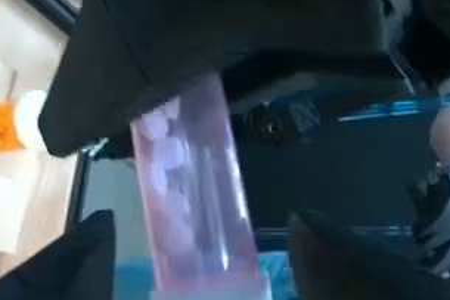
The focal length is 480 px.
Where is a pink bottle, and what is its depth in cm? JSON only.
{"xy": [214, 290], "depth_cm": 9.7}
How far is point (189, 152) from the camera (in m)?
0.104
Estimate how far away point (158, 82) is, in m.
0.094
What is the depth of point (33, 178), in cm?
43.9
